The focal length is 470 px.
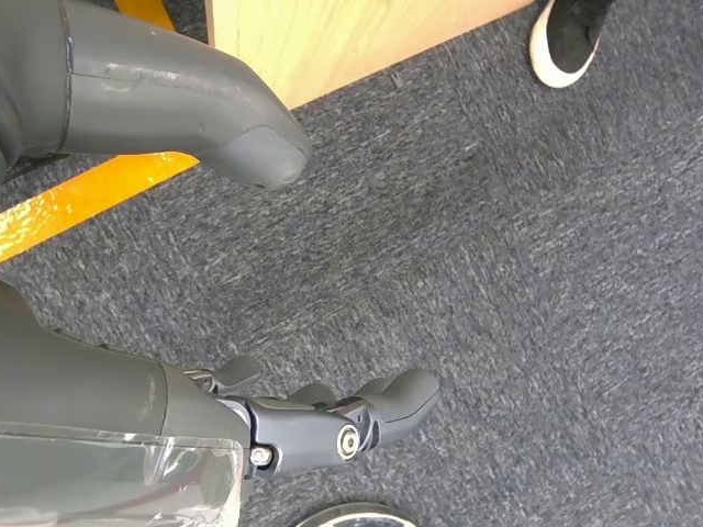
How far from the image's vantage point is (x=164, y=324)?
27.80 inches

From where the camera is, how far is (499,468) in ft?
2.80

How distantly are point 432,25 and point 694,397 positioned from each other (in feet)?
2.76

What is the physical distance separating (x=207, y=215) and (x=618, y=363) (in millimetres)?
779

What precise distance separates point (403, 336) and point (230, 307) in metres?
0.29

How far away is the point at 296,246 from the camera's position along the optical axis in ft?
2.47

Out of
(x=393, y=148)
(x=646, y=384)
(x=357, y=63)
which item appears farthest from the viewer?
(x=646, y=384)

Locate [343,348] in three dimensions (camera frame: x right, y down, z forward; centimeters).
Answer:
(-1.5, 14.0, 77.7)

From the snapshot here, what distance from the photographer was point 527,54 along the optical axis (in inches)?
32.86

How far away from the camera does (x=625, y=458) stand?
0.91 m

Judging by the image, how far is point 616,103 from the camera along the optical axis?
881 millimetres

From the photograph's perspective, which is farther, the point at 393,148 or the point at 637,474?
the point at 637,474

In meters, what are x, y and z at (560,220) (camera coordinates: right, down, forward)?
(0.365, -0.076, 0.863)

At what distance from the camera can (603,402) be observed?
2.943ft

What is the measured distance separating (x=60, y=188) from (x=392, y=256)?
0.52m

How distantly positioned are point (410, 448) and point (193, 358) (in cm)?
39.5

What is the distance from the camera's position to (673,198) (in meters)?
0.92

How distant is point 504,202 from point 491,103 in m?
0.17

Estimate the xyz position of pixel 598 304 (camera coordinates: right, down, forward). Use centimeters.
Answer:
(44.1, 7.5, 88.8)

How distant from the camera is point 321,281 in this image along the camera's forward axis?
30.10 inches

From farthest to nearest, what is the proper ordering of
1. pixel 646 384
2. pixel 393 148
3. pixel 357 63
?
pixel 646 384, pixel 393 148, pixel 357 63

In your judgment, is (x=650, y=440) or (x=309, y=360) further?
(x=650, y=440)

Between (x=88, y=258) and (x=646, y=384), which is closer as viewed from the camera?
(x=88, y=258)
